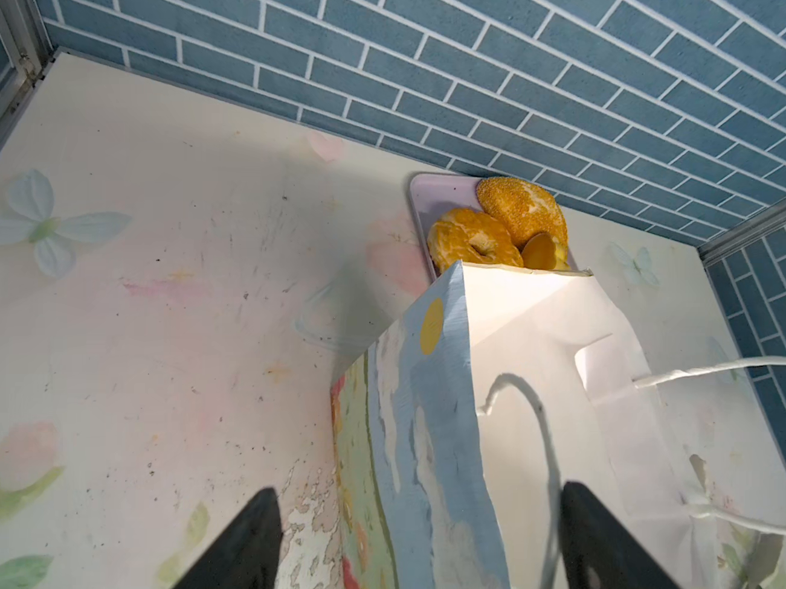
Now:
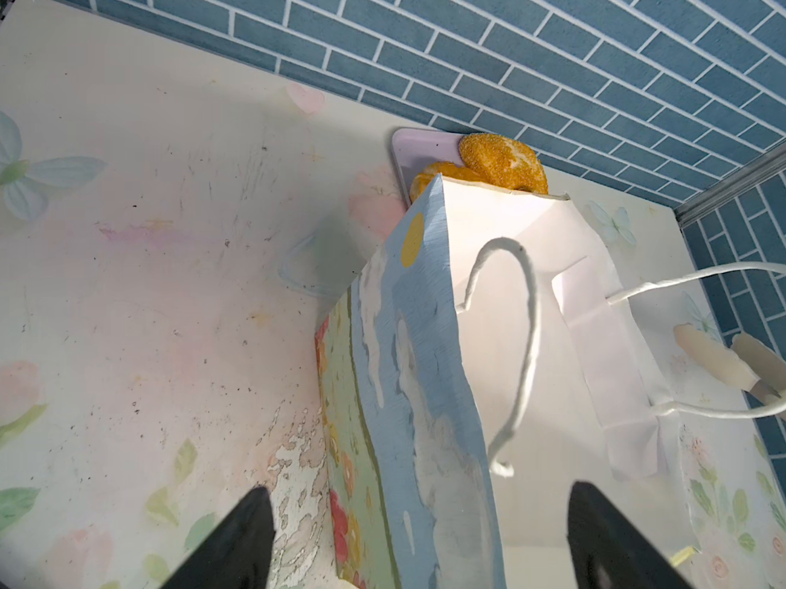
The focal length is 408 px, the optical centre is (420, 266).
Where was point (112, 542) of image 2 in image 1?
out of view
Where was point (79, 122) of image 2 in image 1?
[108, 177]
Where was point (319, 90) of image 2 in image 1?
[339, 137]
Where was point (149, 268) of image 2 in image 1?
[169, 324]
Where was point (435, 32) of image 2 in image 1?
[454, 82]
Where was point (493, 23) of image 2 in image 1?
[511, 74]
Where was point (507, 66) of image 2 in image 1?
[526, 113]
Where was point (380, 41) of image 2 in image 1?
[400, 91]
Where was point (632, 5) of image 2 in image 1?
[653, 55]
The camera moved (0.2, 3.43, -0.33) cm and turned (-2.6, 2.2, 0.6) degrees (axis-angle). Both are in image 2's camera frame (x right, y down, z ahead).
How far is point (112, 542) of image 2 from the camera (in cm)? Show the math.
In image 1: out of view, so can't triangulate
Depth by eye: about 29.8 cm
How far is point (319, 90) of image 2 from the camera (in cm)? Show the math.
In image 1: (339, 137)
Lens distortion: small, but non-square pixels can throw off triangulation
Depth by eye: about 57.5 cm
